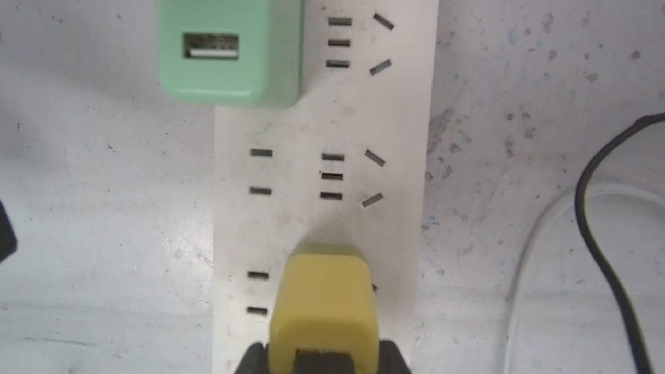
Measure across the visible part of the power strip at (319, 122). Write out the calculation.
Real size: about 7.4 cm
Opposite edges: (215, 121), (427, 124)
Size in the image = sqrt((427 - 215)^2 + (124 - 121)^2) = 212 px
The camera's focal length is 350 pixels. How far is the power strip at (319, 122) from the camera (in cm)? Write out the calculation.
Distance = focal length * real size / size in the image = 350 * 7.4 / 212 = 12.2 cm
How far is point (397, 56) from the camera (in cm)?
11.6
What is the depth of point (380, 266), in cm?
12.3
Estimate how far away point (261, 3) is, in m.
0.08
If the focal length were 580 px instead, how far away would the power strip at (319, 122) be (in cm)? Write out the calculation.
Distance = focal length * real size / size in the image = 580 * 7.4 / 212 = 20.2 cm
